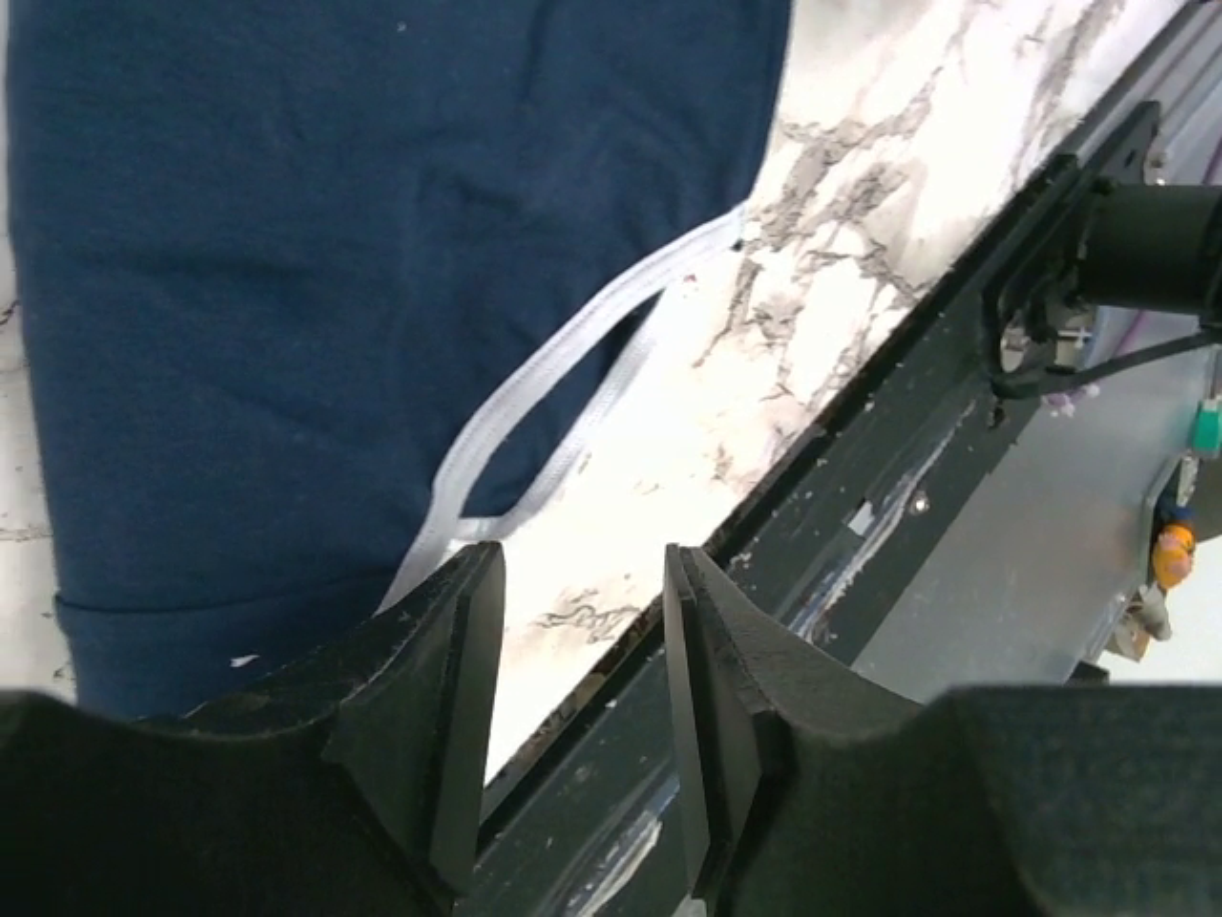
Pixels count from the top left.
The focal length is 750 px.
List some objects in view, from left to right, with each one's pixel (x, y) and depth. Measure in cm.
1. navy blue garment: [310, 291], 13.4 cm
2. orange toy: [1173, 551], 73.0 cm

